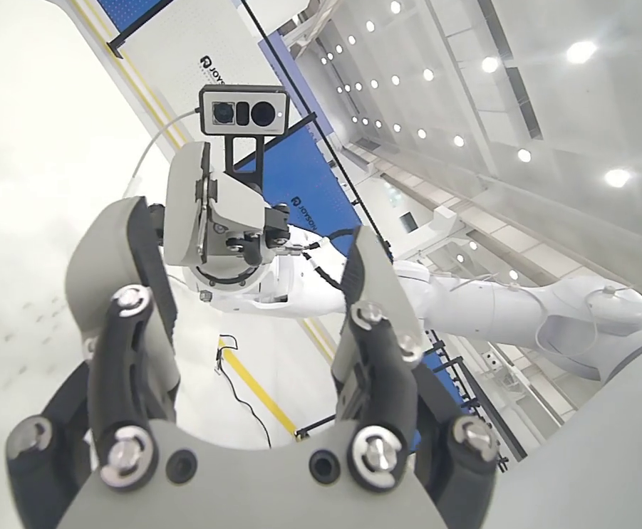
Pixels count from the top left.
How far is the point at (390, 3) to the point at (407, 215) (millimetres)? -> 3742 millimetres
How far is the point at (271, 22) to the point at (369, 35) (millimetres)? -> 2115 millimetres
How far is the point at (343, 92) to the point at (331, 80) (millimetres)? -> 350 millimetres
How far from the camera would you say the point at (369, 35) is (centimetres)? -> 643.6 centimetres
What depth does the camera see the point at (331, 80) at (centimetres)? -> 692.3 centimetres
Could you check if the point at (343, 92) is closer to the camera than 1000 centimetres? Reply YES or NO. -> YES
